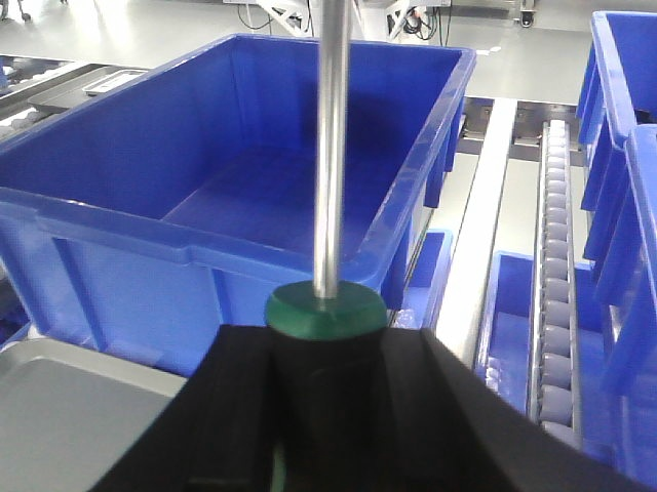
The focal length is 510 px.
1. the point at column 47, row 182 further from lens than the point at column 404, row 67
Nope
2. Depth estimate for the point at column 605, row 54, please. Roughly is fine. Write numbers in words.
Six hundred fifteen millimetres
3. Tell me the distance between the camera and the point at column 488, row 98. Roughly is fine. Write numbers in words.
Nine hundred two millimetres
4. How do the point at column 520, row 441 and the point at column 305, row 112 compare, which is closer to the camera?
The point at column 520, row 441
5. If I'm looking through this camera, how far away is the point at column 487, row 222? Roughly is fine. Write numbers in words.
Five hundred ninety-four millimetres
